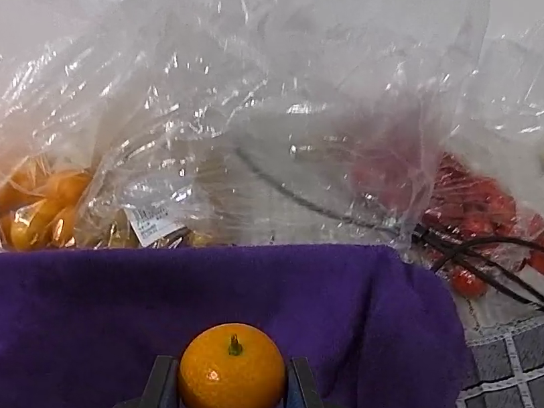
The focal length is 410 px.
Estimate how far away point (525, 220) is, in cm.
22.7
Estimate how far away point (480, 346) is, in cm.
19.4
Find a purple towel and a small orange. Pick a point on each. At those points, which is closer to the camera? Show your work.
Purple towel: pixel (24, 351), depth ≈ 23.1 cm
Small orange: pixel (232, 375), depth ≈ 10.4 cm
Compare the depths: 10.4 < 23.1
Closer to the camera: small orange
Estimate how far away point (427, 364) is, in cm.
16.7
